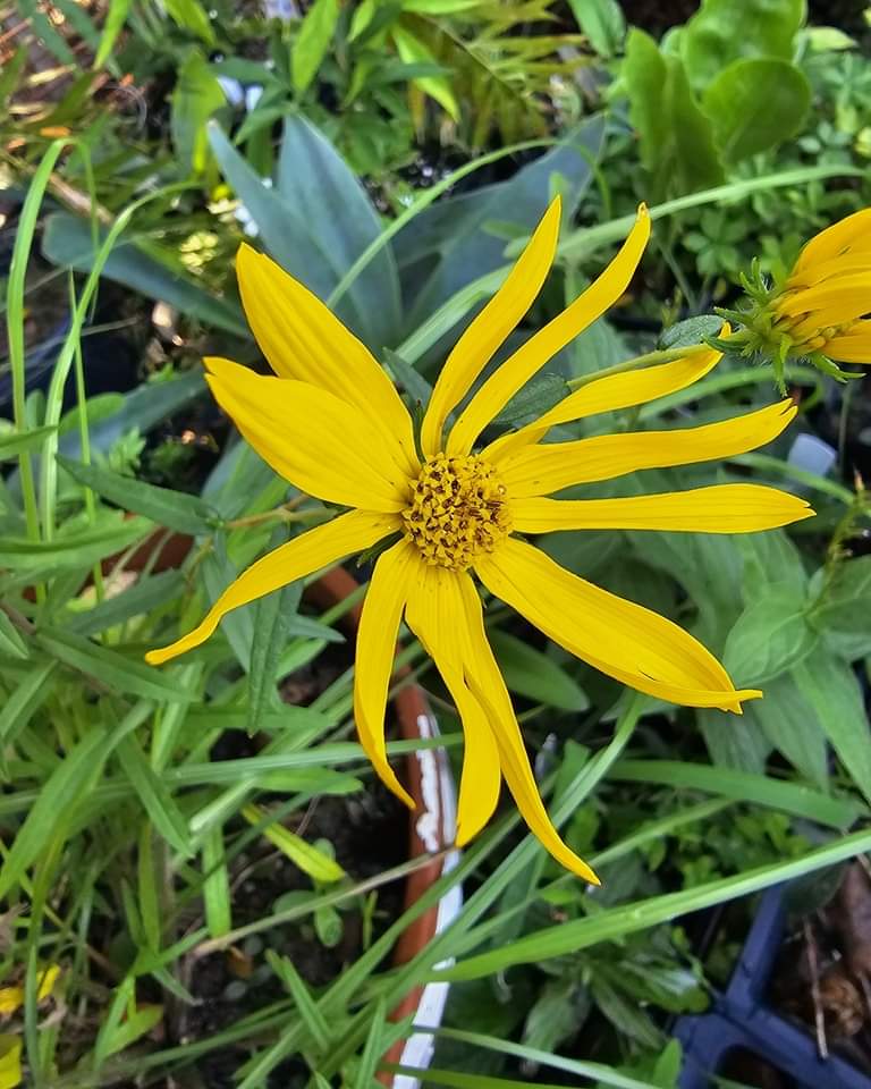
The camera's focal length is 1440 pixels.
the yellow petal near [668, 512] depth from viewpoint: 0.167 m.
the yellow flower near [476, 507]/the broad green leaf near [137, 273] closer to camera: The yellow flower.
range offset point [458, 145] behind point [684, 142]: 0.047 m.
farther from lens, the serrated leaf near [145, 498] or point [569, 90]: Point [569, 90].
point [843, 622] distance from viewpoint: 0.222 m.
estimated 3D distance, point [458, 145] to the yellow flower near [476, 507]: 0.180 m.
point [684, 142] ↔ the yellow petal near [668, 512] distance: 0.140 m.
